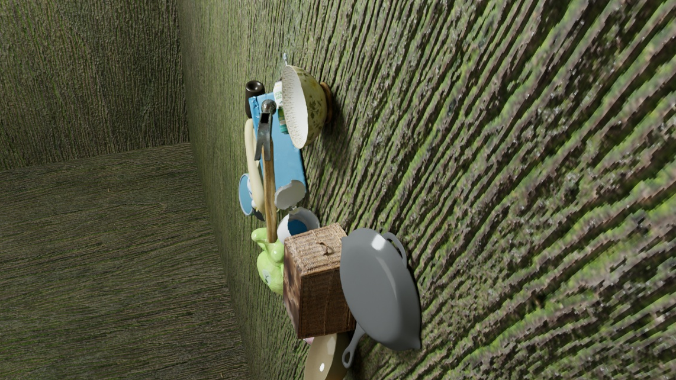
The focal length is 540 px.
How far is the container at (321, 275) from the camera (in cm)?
100.9
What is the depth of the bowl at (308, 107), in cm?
93.7
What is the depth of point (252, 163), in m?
1.276
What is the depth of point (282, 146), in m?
1.162
